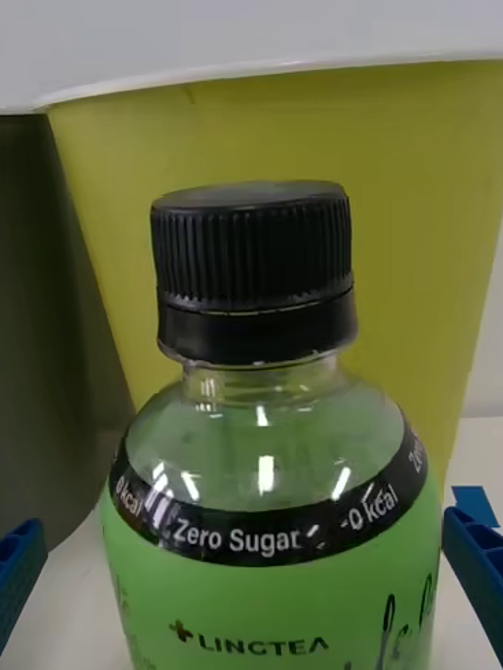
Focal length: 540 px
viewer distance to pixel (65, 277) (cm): 28
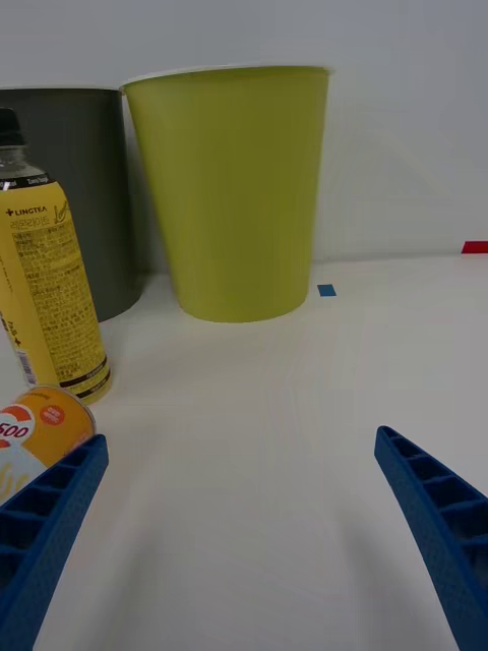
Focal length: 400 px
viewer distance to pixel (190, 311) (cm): 44
